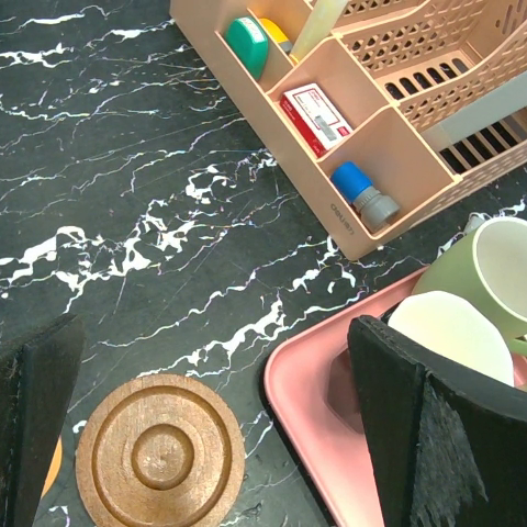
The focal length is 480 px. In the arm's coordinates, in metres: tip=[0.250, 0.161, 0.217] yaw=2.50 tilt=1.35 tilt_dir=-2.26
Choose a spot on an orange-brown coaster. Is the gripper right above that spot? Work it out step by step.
Orange-brown coaster: at (160, 441)
Spot straight below the gripper: (159, 424)
Error right in the image ≈ 0.001 m
Error up in the image ≈ -0.010 m
Image right, in the arm's axes = (cos(yaw), sin(yaw)) = (cos(2.50), sin(2.50)) = (-0.801, 0.598)
Image up, in the arm's axes = (-sin(yaw), cos(yaw)) = (-0.598, -0.801)
Move = error right × image right + error up × image up = 0.001 × (-0.801, 0.598) + (-0.010) × (-0.598, -0.801) = (0.005, 0.009) m
Goal = tip + move = (0.250, 0.161) + (0.005, 0.009) = (0.255, 0.170) m
Length of the move = √(0.005² + 0.009²) = 0.010 m
Lined up (within 0.02 m)? 0.010 < 0.02, so yes
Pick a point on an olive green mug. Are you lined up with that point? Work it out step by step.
Olive green mug: at (503, 269)
Spot straight below the gripper: (159, 424)
Error right in the image ≈ 0.238 m
Error up in the image ≈ 0.104 m
Image right, in the arm's axes = (cos(yaw), sin(yaw)) = (cos(2.50), sin(2.50)) = (-0.801, 0.598)
Image up, in the arm's axes = (-sin(yaw), cos(yaw)) = (-0.598, -0.801)
Move = error right × image right + error up × image up = 0.238 × (-0.801, 0.598) + 0.104 × (-0.598, -0.801) = (-0.253, 0.059) m
Goal = tip + move = (0.250, 0.161) + (-0.253, 0.059) = (-0.003, 0.220) m
Length of the move = √((-0.253)² + 0.059²) = 0.260 m
Lined up (within 0.02 m)? 0.260 ≥ 0.02, so no
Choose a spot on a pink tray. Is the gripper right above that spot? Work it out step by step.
Pink tray: at (306, 378)
Spot straight below the gripper: (159, 424)
Error right in the image ≈ 0.108 m
Error up in the image ≈ 0.037 m
Image right, in the arm's axes = (cos(yaw), sin(yaw)) = (cos(2.50), sin(2.50)) = (-0.801, 0.598)
Image up, in the arm's axes = (-sin(yaw), cos(yaw)) = (-0.598, -0.801)
Move = error right × image right + error up × image up = 0.108 × (-0.801, 0.598) + 0.037 × (-0.598, -0.801) = (-0.109, 0.035) m
Goal = tip + move = (0.250, 0.161) + (-0.109, 0.035) = (0.141, 0.196) m
Length of the move = √((-0.109)² + 0.035²) = 0.114 m
Lined up (within 0.02 m)? 0.114 ≥ 0.02, so no
